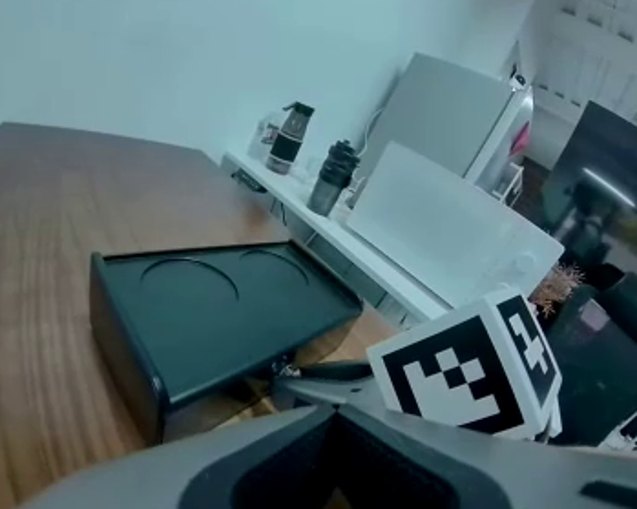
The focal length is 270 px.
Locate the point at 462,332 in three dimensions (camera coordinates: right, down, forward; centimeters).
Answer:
(6.3, 3.4, 11.0)

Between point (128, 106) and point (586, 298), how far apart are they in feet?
5.007

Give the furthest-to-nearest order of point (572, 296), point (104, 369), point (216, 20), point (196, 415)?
point (572, 296) → point (216, 20) → point (104, 369) → point (196, 415)

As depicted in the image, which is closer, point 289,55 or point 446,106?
point 289,55

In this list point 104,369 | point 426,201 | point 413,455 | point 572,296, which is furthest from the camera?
point 572,296

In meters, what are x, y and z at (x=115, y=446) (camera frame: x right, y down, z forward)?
(-0.145, 0.133, 0.147)

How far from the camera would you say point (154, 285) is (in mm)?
203

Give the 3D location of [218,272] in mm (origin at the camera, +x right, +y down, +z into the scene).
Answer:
(-95, 17, 257)

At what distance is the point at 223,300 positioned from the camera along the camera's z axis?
0.751 feet

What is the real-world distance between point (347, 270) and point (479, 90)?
95.9 cm

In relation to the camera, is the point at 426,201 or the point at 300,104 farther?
the point at 300,104

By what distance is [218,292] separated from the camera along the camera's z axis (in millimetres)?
234

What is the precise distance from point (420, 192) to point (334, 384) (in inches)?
20.18

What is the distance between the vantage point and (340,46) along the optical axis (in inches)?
36.83

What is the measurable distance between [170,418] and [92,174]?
515mm

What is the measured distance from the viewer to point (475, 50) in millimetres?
1412

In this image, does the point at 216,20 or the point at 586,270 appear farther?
the point at 586,270

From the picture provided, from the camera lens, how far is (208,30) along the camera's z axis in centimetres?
64.9

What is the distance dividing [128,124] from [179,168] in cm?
24.5

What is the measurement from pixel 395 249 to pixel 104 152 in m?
0.715

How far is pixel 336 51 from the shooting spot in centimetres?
94.1

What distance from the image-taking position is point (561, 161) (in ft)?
2.969

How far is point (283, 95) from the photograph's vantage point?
94.0 centimetres
